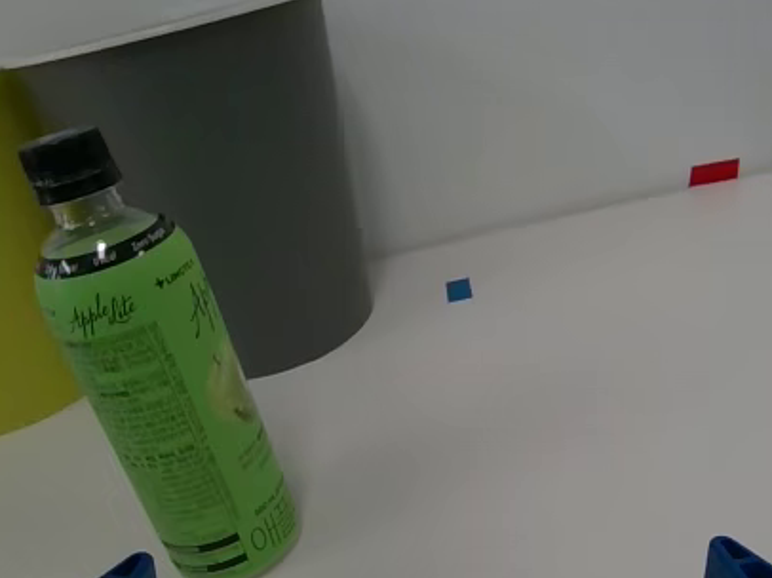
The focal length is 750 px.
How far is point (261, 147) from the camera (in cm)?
44.7
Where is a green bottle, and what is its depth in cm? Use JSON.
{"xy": [160, 388], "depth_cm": 29.4}
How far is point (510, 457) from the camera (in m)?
0.39
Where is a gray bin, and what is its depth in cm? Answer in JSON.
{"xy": [229, 200], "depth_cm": 45.3}
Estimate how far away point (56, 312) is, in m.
0.28
